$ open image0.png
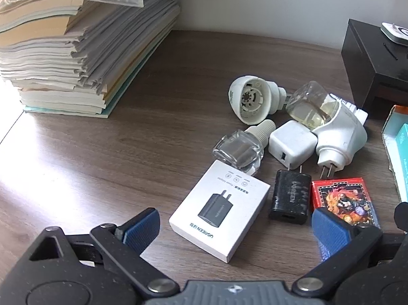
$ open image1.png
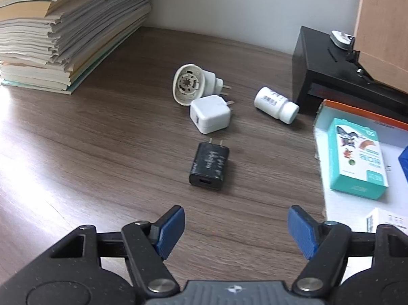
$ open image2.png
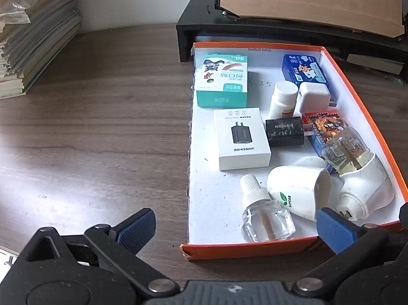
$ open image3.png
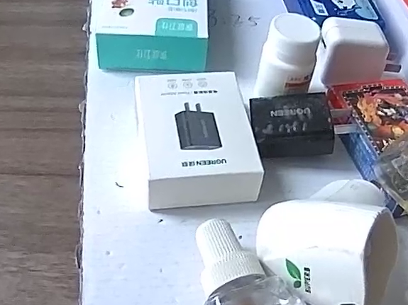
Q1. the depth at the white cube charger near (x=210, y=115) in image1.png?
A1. The camera is 29.6 centimeters from the white cube charger near (x=210, y=115) in image1.png.

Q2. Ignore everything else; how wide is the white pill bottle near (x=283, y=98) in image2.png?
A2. Just about 3.1 centimeters.

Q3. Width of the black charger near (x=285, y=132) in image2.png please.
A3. It's about 4.4 centimeters across.

